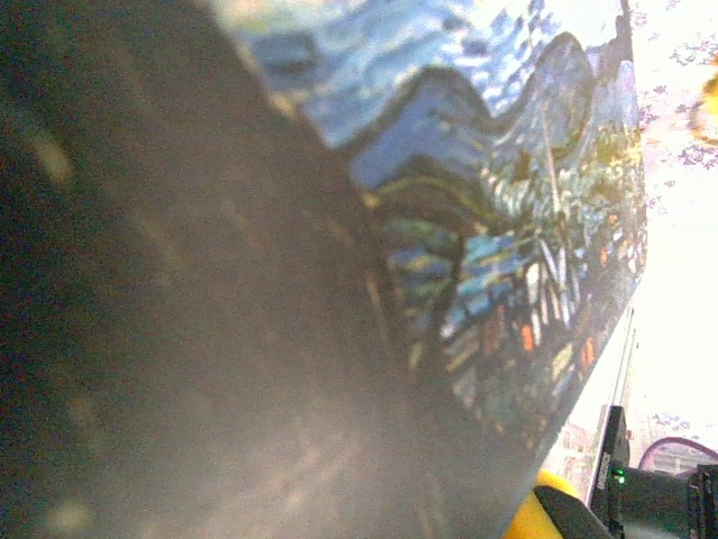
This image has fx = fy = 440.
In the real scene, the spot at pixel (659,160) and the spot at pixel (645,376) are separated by 33.4 cm, point to point.
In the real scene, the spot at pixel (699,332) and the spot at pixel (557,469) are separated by 45.2 cm, point to point.
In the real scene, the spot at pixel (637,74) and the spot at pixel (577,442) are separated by 44.4 cm, point to point.
